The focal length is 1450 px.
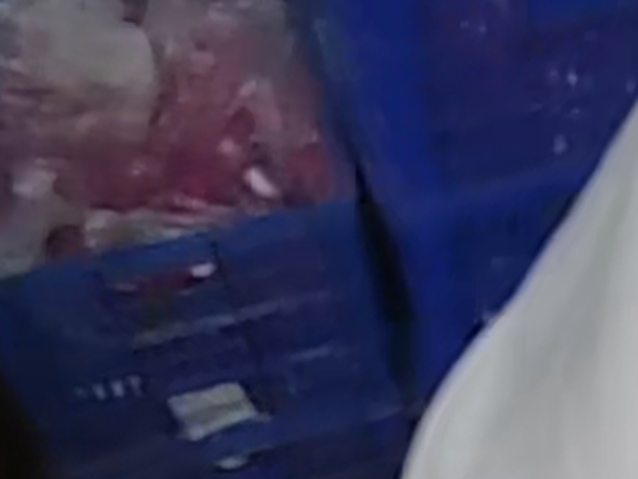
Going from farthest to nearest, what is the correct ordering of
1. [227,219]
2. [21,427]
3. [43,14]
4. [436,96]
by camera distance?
[43,14]
[21,427]
[227,219]
[436,96]

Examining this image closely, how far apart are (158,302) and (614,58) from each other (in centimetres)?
44.7

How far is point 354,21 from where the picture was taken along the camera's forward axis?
1.065 metres

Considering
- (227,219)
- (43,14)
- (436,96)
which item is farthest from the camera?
(43,14)

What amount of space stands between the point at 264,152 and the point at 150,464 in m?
0.329

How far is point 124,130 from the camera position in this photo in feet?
4.577

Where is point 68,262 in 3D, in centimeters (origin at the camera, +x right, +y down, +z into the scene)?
(-20.5, 1.9, 124.6)

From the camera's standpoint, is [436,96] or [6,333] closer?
[436,96]

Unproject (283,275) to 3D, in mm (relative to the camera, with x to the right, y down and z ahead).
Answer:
(-30, 31, 1265)

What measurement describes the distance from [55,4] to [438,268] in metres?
0.527

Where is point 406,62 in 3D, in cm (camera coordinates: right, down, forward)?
(6.6, -13.3, 109.6)

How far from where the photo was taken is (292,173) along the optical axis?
130.3cm

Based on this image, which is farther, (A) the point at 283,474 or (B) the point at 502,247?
(A) the point at 283,474

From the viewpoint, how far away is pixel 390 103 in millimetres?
1131

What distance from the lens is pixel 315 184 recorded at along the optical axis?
1289mm

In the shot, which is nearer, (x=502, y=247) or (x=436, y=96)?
(x=436, y=96)

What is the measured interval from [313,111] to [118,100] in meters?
0.199

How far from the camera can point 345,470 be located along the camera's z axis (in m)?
1.452

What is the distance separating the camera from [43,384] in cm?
135.5

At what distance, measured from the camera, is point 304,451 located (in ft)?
4.707

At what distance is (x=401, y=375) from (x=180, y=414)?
0.685 ft

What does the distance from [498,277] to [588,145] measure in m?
0.162

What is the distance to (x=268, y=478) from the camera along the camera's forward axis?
145.5 centimetres
